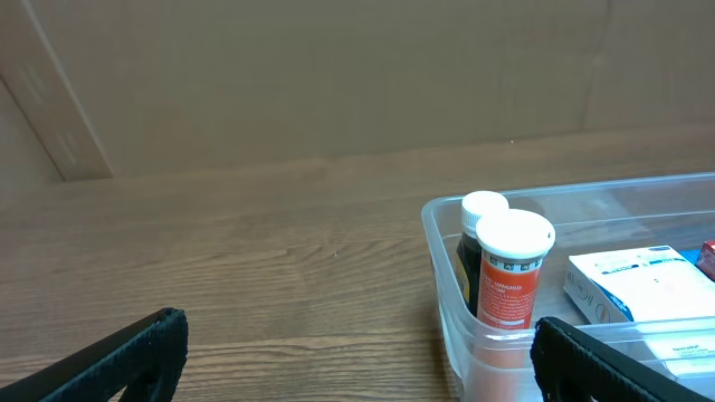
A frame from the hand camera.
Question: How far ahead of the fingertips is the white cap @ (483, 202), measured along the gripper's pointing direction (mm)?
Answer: 138

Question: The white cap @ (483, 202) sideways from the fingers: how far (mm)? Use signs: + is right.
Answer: +80

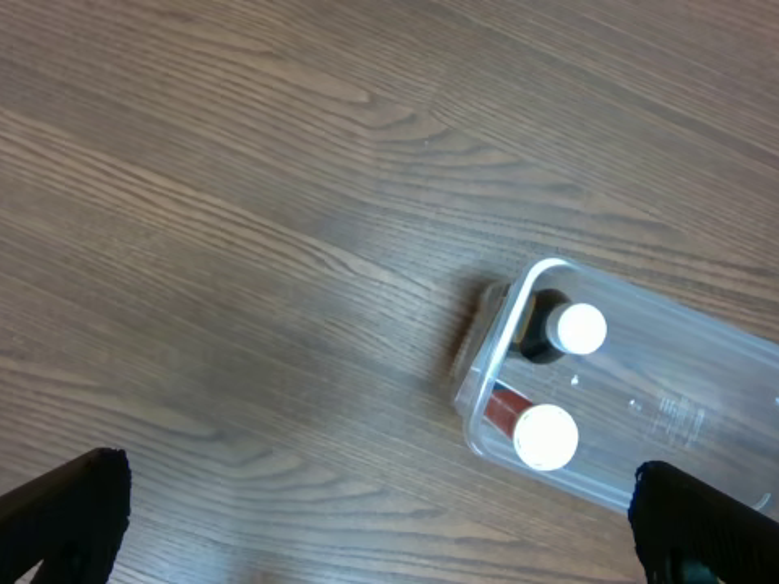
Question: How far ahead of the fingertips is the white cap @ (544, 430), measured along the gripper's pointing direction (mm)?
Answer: 145

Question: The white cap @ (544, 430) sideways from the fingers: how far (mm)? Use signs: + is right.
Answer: +87

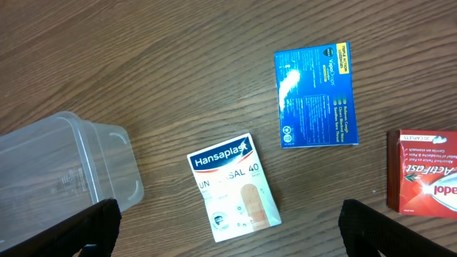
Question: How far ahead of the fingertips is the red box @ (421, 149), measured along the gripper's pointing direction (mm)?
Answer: 131

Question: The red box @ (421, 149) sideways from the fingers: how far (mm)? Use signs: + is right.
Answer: +196

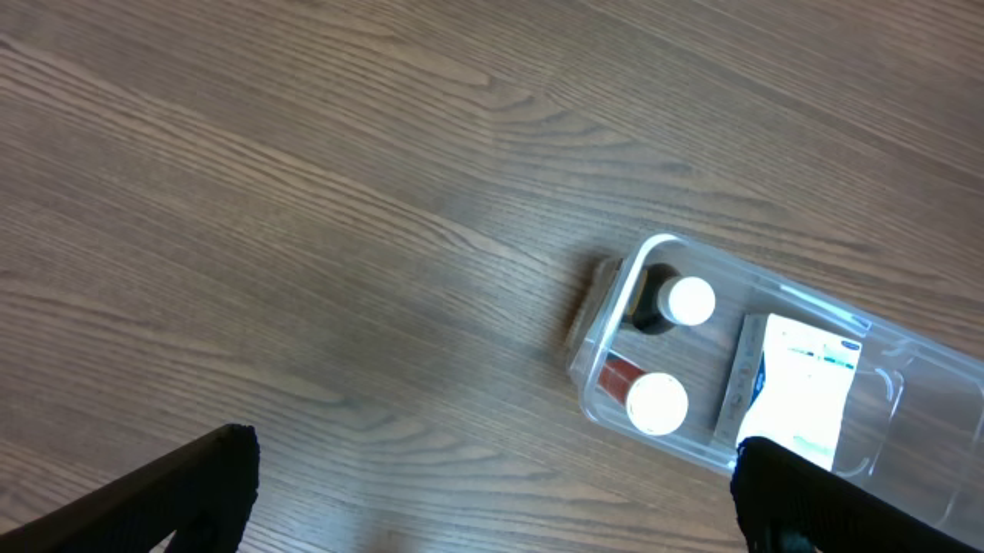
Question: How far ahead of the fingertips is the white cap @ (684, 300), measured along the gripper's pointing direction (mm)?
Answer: 194

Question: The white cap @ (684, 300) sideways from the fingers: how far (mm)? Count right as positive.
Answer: +115

